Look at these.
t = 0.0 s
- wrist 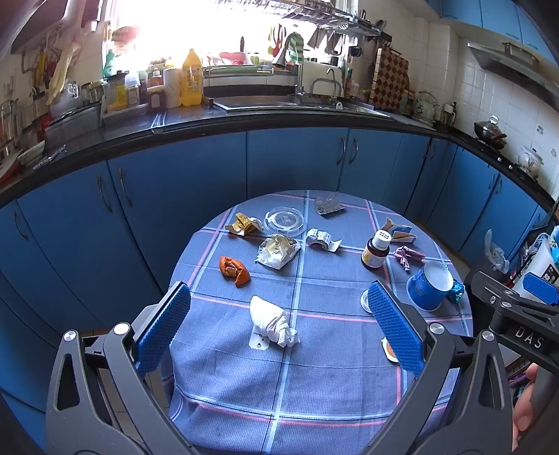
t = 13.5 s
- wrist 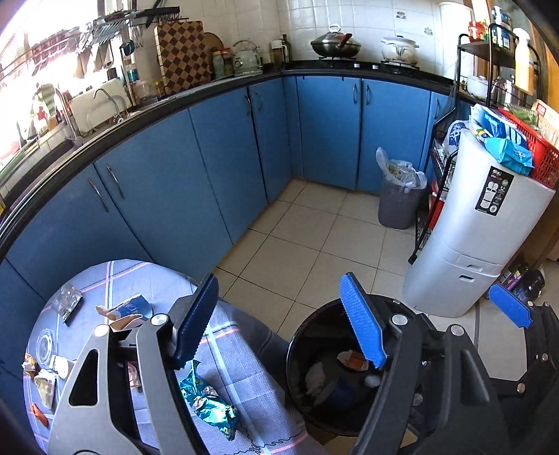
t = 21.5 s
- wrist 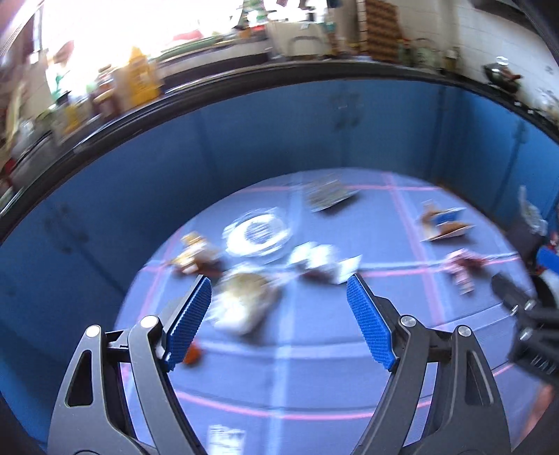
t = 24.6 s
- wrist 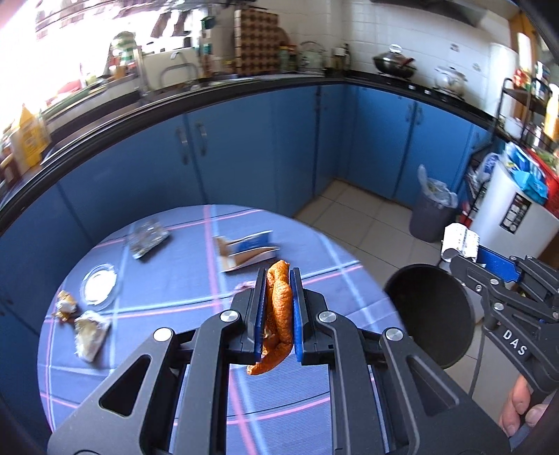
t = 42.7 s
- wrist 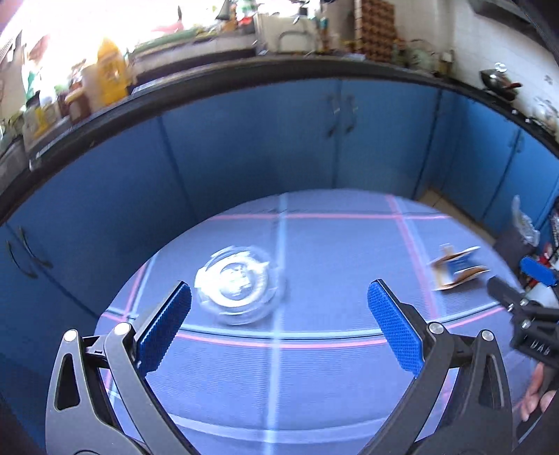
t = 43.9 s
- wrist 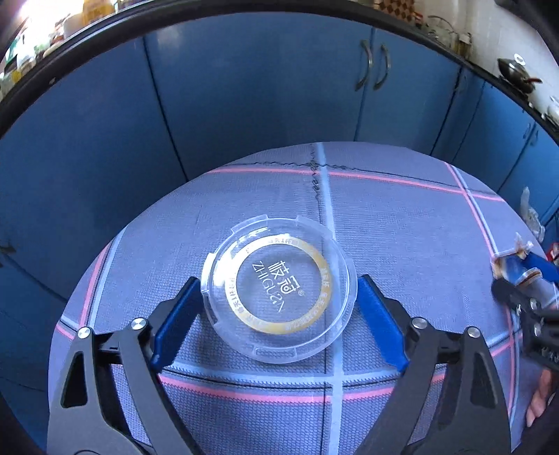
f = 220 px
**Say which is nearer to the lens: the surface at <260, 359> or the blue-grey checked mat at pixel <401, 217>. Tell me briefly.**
the surface at <260, 359>

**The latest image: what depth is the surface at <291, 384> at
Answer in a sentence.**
Its depth is about 87 millimeters.

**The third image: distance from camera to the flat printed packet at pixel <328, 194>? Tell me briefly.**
Roughly 310 millimeters.

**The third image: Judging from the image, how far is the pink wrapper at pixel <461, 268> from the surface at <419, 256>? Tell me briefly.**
Just about 60 millimeters.

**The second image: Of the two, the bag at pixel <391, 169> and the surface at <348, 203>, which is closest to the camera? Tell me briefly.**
Looks like the bag at pixel <391, 169>.

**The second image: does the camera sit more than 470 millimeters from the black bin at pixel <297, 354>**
No

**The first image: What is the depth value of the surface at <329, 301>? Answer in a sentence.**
That's 315 millimeters.

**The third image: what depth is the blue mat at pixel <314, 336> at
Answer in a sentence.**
It's roughly 181 millimeters from the lens.

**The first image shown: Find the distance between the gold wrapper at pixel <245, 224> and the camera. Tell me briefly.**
404 millimeters, roughly.

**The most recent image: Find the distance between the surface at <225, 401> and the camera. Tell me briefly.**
Looks like 80 millimeters.

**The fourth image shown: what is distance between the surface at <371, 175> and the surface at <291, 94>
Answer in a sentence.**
That's roughly 854 millimeters.

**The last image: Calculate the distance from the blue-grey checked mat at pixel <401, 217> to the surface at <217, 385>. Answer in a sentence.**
That's roughly 166 millimeters.

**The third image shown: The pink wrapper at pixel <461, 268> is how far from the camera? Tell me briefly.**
178 millimeters from the camera.

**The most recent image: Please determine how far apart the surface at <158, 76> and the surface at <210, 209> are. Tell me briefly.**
Looks like 174 millimeters.

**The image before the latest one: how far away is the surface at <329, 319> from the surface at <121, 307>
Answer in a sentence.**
They're about 232 millimeters apart.

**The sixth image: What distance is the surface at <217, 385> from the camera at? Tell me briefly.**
Maybe 85 millimeters.

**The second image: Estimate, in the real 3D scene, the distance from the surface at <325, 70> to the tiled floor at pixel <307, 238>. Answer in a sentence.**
They're about 921 millimeters apart.

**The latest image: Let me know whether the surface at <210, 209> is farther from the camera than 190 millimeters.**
No

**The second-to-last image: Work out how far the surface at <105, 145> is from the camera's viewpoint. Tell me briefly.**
Roughly 225 millimeters.

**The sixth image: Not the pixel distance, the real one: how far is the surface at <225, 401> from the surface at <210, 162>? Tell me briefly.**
Around 293 millimeters.

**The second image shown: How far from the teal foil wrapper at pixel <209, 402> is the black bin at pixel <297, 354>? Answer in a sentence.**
They're about 172 millimeters apart.

